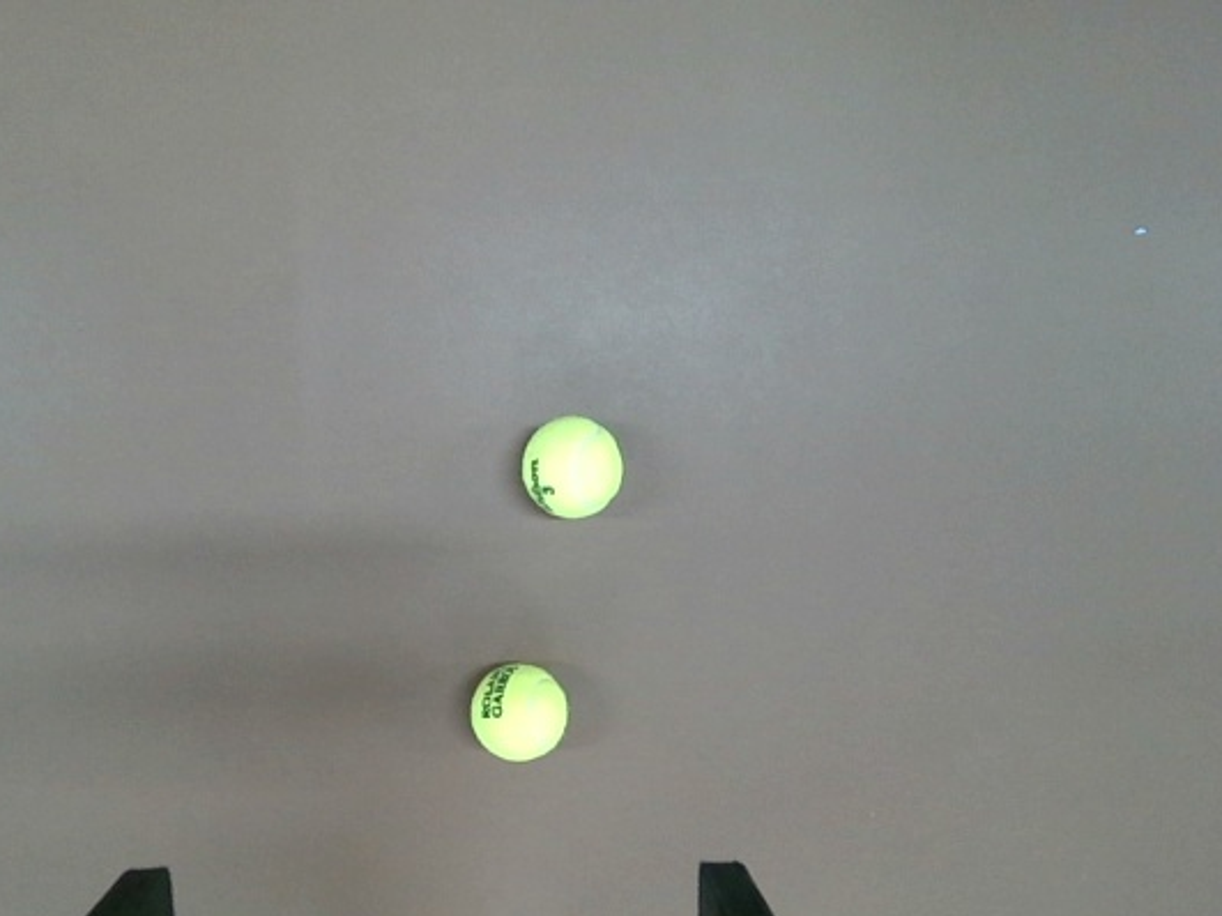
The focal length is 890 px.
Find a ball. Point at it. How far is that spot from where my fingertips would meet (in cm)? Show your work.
Where the fingertips would meet: at (437, 880), depth: about 16.4 cm
Ball: at (574, 461), depth: about 57.4 cm
Forward = object depth - fingertip depth = 57.4 - 16.4 = 41.0 cm
Right of the fingertips: about 6.1 cm
Down from the fingertips: about -12.1 cm
Total distance = sqrt(forward^2 + right^2 + down^2) = sqrt(41.0^2 + 6.1^2 + (-12.1)^2) = 43.2 cm
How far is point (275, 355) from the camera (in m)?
0.61
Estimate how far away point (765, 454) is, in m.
0.63
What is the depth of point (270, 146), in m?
0.59
